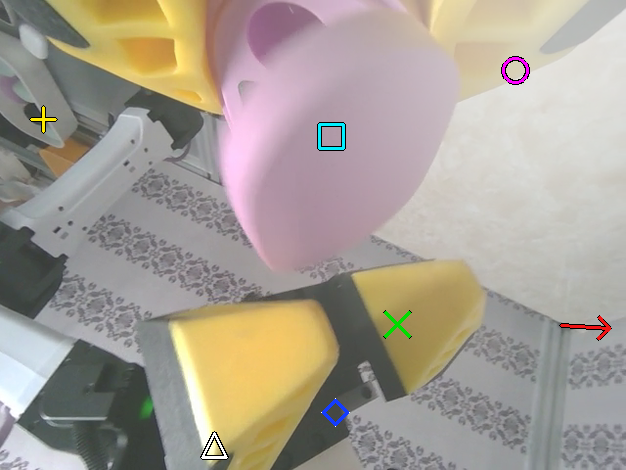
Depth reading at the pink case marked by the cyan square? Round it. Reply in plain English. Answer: The pink case marked by the cyan square is at a depth of 0.06 meters.
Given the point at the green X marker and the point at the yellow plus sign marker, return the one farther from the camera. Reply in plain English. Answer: Comparing the point at the yellow plus sign marker and the point at the green X marker, the more distant object is the point at the yellow plus sign marker.
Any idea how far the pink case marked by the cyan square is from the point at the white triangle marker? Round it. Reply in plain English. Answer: The actual distance between the pink case marked by the cyan square and the point at the white triangle marker is close to 0.07 meters.
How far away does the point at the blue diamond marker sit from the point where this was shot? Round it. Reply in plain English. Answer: The depth at the point at the blue diamond marker is 0.16 meters.
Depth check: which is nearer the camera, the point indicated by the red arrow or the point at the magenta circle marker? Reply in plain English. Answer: Of the two, the point indicated by the red arrow and the point at the magenta circle marker, the one nearest the camera is the point at the magenta circle marker.
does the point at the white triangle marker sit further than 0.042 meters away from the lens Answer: yes
